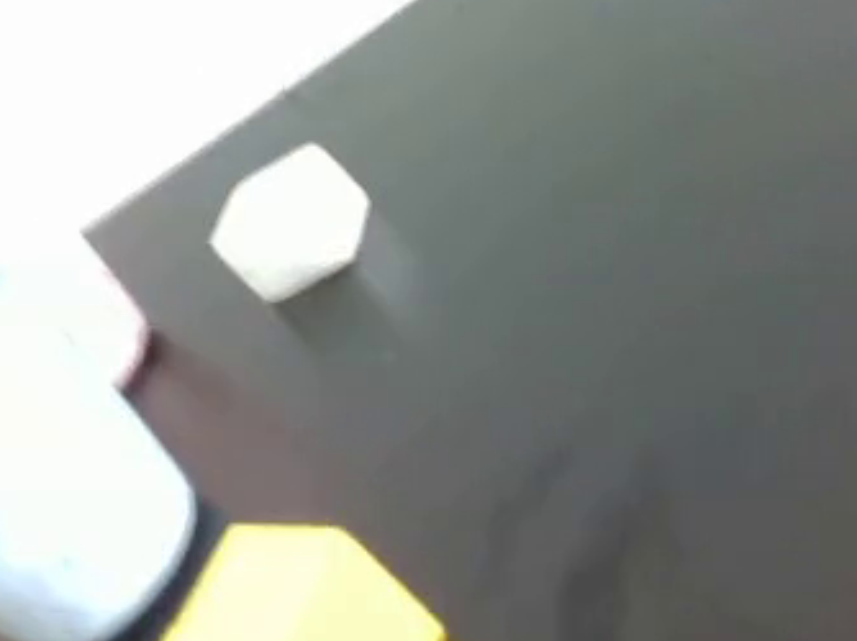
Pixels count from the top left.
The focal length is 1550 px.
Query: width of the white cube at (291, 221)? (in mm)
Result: About 42 millimeters, judging by the image.
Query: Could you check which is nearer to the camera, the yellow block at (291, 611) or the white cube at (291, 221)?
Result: The yellow block, it seems.
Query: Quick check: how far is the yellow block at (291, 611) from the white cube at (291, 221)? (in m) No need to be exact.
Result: My estimate is 0.17 meters.
